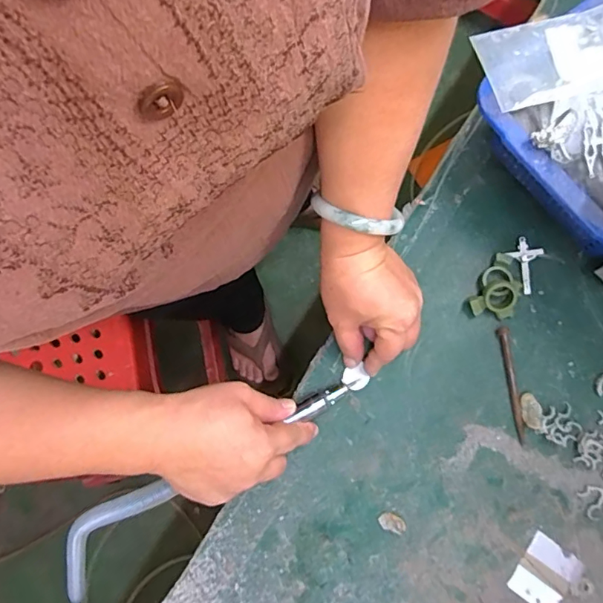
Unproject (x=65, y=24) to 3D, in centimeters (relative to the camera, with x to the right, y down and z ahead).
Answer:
(-5.3, -6.3, 10.8)

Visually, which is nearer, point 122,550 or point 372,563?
point 372,563

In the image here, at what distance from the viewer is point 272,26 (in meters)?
0.129

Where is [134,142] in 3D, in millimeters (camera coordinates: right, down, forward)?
(-47, -45, 134)

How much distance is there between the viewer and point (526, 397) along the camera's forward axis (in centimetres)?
38.9

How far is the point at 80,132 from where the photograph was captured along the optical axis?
0.129m

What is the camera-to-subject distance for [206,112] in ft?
0.461

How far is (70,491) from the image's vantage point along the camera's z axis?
3.569 ft

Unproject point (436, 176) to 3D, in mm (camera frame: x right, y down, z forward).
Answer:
(124, -115, 438)

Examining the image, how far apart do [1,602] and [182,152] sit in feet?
4.212

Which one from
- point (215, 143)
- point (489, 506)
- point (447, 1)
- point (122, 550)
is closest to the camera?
point (215, 143)

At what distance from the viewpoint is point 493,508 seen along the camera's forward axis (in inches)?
14.84

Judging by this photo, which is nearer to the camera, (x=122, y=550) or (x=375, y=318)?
(x=375, y=318)

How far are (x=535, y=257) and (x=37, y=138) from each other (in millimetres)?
392

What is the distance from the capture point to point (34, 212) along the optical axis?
0.137 meters

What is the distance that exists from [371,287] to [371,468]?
0.153m

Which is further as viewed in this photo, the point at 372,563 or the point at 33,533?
the point at 33,533

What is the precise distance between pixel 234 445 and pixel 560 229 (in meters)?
0.330

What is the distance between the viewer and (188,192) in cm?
16.2

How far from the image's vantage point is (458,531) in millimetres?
374

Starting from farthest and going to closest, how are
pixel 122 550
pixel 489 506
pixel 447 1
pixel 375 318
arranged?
pixel 122 550
pixel 489 506
pixel 375 318
pixel 447 1

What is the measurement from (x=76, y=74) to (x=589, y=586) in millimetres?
449

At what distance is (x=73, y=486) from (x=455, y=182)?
1076mm
